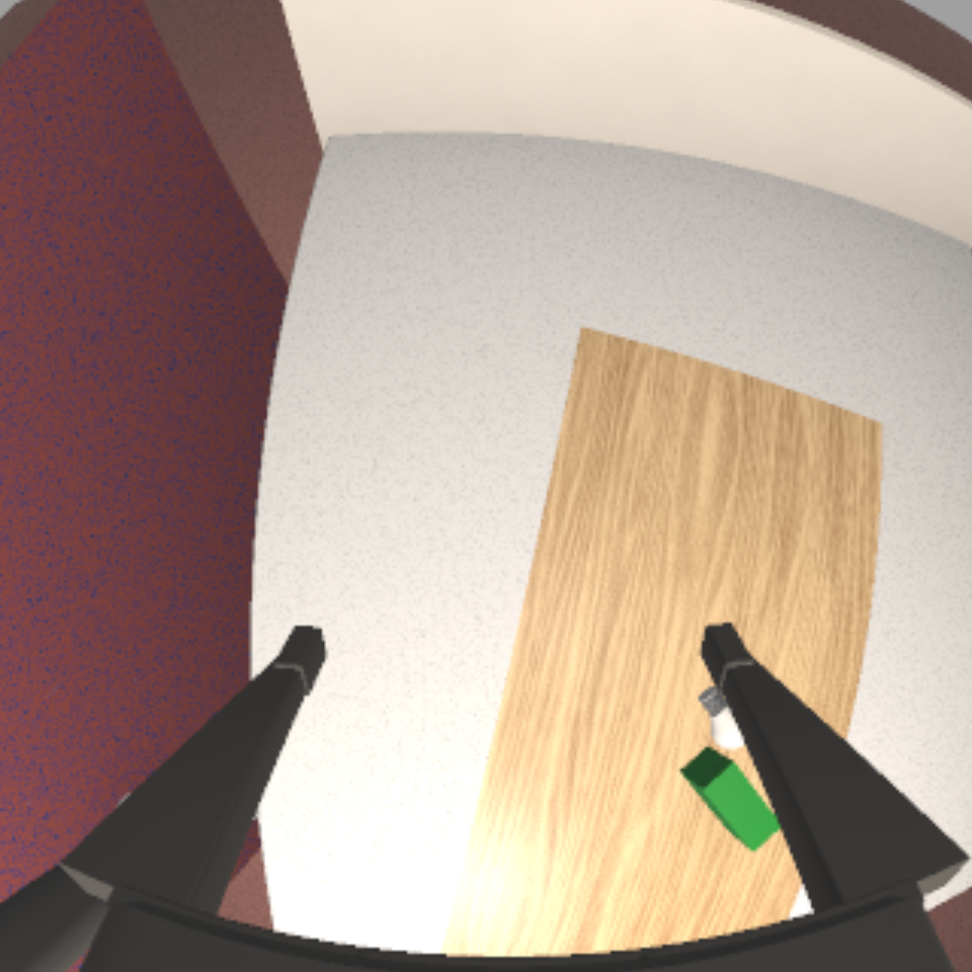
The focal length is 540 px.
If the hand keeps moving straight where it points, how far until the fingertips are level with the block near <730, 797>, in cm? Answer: 10.7
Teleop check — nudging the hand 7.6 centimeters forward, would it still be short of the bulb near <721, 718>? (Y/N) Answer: Y
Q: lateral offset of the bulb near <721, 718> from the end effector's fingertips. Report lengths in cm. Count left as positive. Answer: -15.4
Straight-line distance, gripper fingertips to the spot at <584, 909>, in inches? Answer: 14.4
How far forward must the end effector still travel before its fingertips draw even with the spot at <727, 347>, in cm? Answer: 33.9
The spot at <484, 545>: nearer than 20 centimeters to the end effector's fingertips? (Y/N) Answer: N
